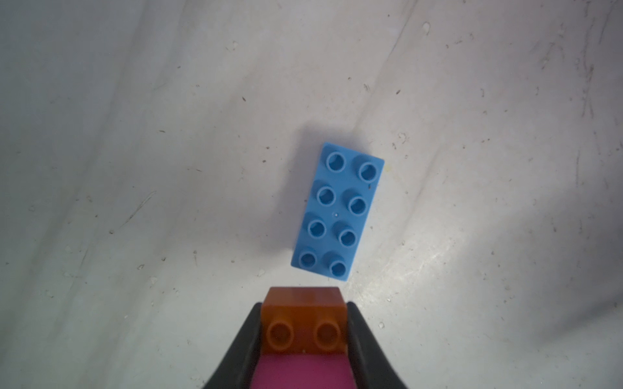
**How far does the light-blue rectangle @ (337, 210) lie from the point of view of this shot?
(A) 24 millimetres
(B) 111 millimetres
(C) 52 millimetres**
B

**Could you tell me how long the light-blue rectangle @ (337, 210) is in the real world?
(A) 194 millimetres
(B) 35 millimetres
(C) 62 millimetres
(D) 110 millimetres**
C

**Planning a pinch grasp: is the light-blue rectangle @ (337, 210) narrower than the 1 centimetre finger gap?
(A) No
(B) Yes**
A

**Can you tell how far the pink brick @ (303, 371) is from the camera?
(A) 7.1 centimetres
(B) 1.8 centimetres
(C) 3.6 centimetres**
A

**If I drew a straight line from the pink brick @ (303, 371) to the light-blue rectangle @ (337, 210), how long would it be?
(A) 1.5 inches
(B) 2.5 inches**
B

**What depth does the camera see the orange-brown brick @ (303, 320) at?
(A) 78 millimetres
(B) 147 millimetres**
A

